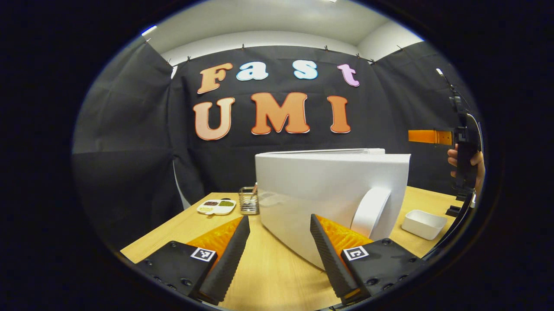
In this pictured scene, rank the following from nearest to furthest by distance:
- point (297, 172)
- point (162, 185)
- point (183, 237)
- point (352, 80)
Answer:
point (297, 172), point (183, 237), point (162, 185), point (352, 80)

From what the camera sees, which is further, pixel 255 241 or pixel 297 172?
pixel 255 241

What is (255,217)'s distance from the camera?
1.506ft

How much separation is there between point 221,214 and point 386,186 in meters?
0.54

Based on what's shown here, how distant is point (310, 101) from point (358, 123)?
37.0cm

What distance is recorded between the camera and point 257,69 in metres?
0.83

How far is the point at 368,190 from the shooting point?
0.401 ft

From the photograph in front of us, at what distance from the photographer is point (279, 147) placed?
0.86m

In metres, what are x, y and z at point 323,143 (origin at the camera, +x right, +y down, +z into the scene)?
(0.294, -0.103, 0.837)

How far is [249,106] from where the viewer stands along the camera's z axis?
82.4 cm

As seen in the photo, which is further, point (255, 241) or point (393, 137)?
point (393, 137)

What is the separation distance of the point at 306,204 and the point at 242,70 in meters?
1.08

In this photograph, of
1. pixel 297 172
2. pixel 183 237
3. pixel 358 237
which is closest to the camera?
pixel 358 237

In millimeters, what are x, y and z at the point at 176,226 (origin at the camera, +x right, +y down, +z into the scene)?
(-339, 265, 323)

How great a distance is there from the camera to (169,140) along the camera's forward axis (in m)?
0.79

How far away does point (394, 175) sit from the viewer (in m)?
0.10

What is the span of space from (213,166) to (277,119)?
0.56 m

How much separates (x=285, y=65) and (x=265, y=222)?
1113 millimetres

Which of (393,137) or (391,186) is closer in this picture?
(391,186)

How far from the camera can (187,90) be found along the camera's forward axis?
2.625 feet

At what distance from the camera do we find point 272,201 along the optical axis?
31.1 centimetres

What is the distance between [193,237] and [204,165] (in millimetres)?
673

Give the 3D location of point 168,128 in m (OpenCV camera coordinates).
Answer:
(-0.798, -0.247, 0.773)
